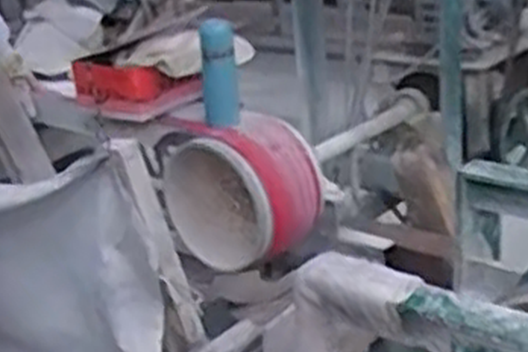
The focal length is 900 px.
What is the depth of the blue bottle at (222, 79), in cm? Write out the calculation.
Opposite edges: (215, 18), (222, 127)
Actual size ≈ 21.4 cm
Size in the image = √((222 - 215)² + (127 - 18)²) = 109 px
Depth = focal length × actual size / size in the image = 900 × 21.4 / 109 = 176.7 cm
